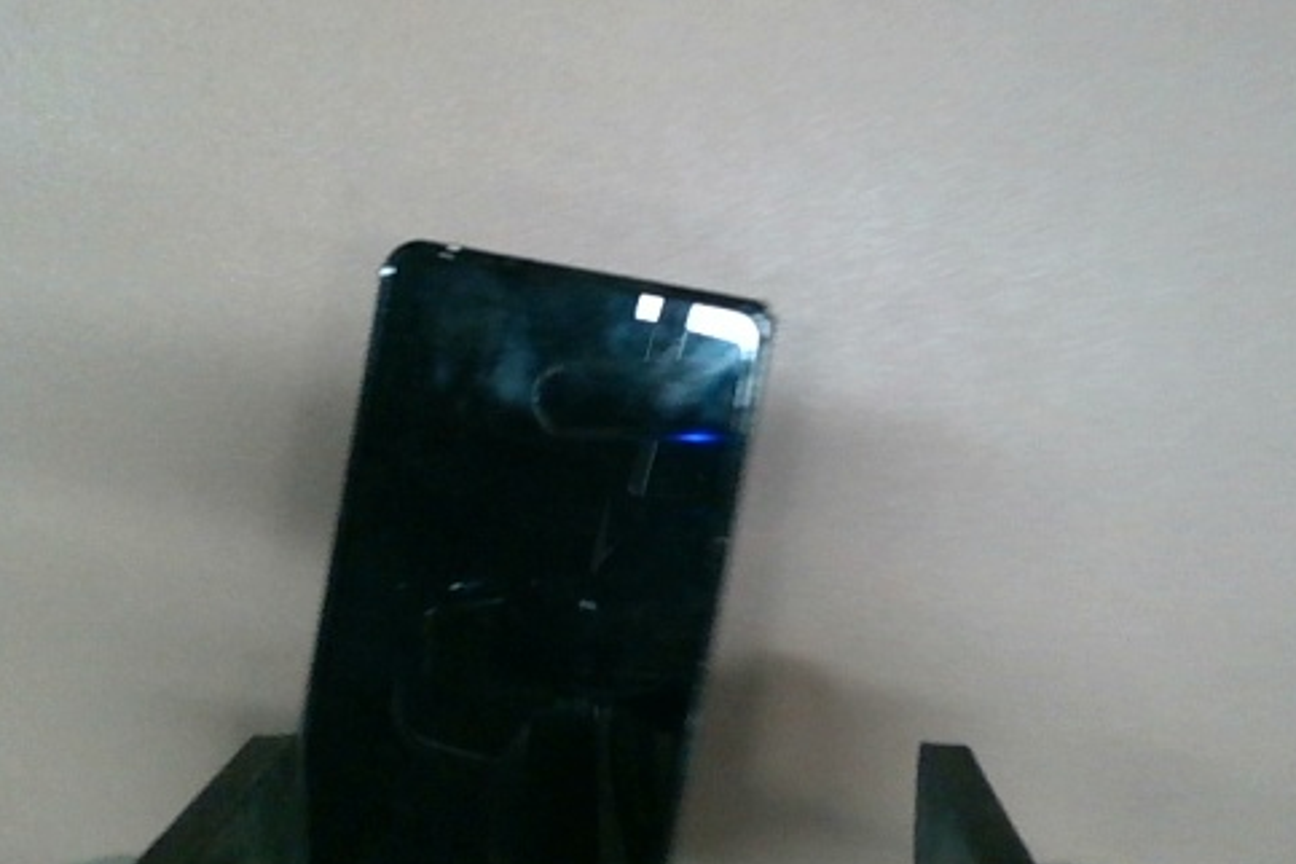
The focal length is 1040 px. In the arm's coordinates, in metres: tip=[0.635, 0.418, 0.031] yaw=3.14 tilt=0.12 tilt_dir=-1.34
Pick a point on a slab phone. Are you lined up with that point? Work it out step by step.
Slab phone: pixel (543, 626)
Going straight down, the gripper lands at: (627, 737)
Gap right in the image ~ -0.014 m
Gap up in the image ~ 0.019 m
Image right, in the arm's axes = (cos(yaw), sin(yaw)) = (cos(3.14), sin(3.14)) = (-1.000, 0.002)
Image up, in the arm's axes = (-sin(yaw), cos(yaw)) = (-0.002, -1.000)
Move = gap right * image right + gap up * image up = -0.014 * (-1.000, 0.002) + 0.019 * (-0.002, -1.000) = (0.014, -0.019) m
New position = tip + move = (0.635, 0.418) + (0.014, -0.019) = (0.649, 0.399) m
Distance to move = sqrt(0.014**2 + (-0.019)**2) = 0.024 m
Lined up (within 0.02 m)? 0.024 >= 0.02, so no
